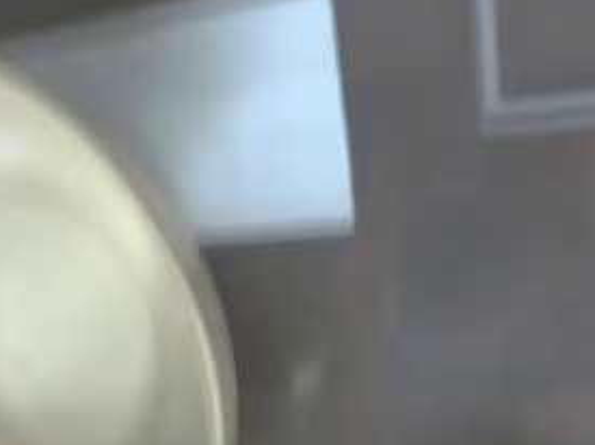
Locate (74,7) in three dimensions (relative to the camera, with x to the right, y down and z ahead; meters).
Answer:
(-0.077, -0.074, 0.243)

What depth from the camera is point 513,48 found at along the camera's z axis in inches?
8.06

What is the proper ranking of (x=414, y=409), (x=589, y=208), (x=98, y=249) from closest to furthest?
(x=589, y=208)
(x=414, y=409)
(x=98, y=249)

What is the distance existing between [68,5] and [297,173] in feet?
0.332

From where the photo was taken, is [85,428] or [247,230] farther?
[85,428]

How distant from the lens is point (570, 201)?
0.671ft

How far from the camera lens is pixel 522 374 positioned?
8.40 inches

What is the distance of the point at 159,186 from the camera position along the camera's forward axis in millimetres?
241

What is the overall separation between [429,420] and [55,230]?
5.81 inches

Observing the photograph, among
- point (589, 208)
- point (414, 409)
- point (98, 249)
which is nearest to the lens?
point (589, 208)

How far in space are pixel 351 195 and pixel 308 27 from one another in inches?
2.11

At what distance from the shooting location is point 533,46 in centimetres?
20.3

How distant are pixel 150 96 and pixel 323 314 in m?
0.094

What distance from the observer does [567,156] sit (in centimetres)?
20.4

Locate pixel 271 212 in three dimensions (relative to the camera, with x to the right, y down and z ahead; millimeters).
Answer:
(-9, -3, 231)

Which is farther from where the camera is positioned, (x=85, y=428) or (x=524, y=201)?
(x=85, y=428)

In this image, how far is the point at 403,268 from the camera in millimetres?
220

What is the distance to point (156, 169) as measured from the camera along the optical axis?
241 mm

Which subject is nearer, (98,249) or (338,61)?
(338,61)

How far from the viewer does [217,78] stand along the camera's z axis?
0.758ft

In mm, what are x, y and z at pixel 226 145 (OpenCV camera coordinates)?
(-24, -25, 233)

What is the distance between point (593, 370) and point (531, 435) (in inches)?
1.08

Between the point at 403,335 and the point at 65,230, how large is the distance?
0.415 ft
